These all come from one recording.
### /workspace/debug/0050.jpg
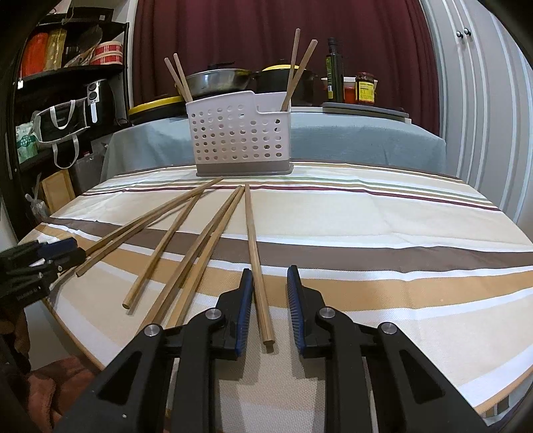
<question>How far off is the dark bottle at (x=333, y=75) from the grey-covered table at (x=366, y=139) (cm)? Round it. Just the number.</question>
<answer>28</answer>
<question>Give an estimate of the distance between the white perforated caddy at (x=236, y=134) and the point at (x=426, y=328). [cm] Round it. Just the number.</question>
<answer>34</answer>
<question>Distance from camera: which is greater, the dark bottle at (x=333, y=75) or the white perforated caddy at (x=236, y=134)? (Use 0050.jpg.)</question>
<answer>dark bottle</answer>
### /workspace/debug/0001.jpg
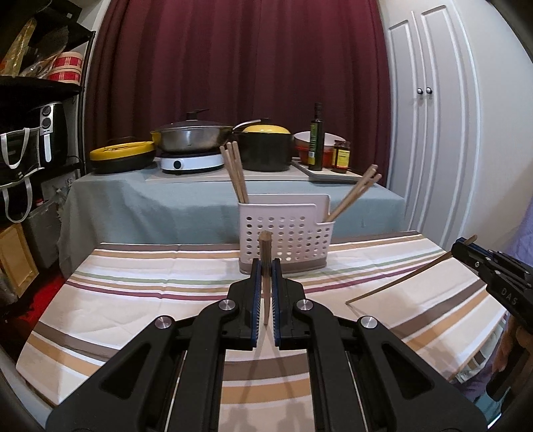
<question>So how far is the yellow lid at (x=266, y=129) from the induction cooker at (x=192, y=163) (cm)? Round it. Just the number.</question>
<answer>28</answer>
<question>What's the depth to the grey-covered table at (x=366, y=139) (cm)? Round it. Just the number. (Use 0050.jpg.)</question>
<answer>47</answer>
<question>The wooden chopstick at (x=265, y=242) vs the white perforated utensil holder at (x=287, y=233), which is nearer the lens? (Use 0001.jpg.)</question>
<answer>wooden chopstick</answer>
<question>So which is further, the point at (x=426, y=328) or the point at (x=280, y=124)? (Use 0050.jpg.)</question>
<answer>point at (x=280, y=124)</answer>
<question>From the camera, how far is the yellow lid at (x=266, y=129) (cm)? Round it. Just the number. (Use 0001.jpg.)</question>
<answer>68</answer>
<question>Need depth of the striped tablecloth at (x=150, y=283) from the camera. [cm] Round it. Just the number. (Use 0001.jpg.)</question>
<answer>34</answer>
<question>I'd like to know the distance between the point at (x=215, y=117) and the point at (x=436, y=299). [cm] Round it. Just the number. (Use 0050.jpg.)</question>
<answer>37</answer>
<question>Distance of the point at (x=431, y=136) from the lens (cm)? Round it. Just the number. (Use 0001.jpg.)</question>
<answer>72</answer>
